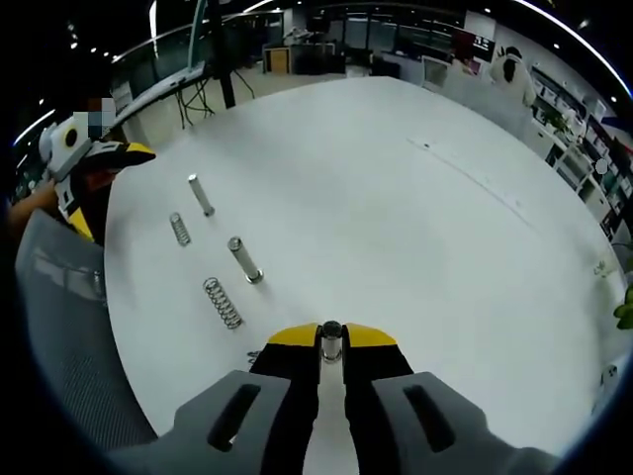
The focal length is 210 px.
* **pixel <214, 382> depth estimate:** 12.9 cm
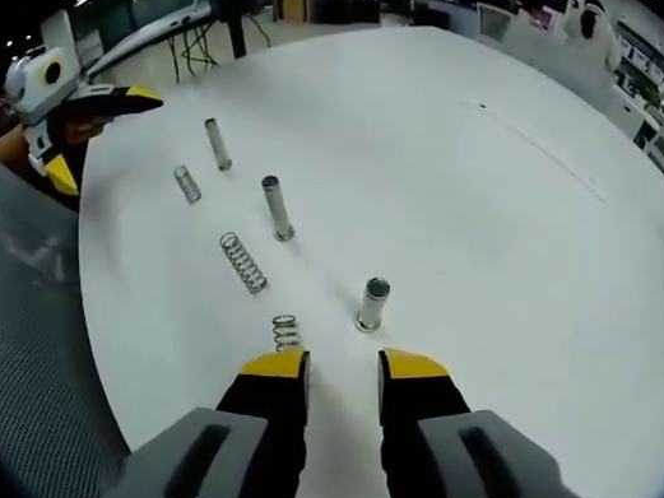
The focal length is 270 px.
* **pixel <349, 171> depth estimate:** 25.6 cm
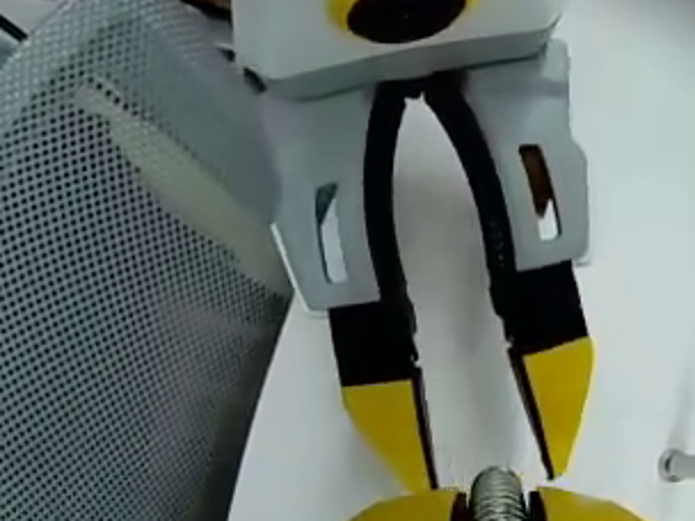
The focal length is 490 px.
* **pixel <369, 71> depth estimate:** 10.9 cm
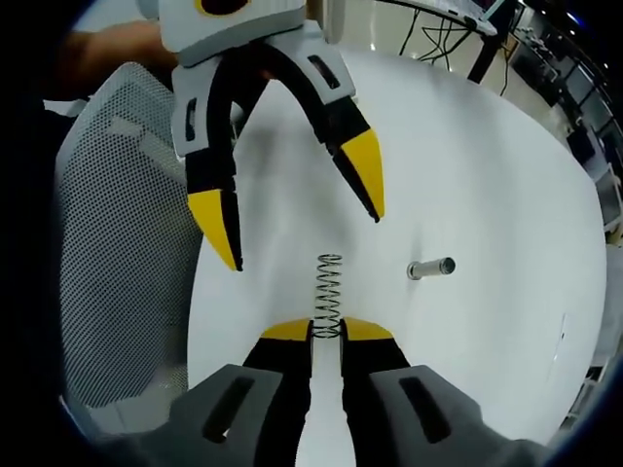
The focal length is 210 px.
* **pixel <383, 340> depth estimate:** 7.9 cm
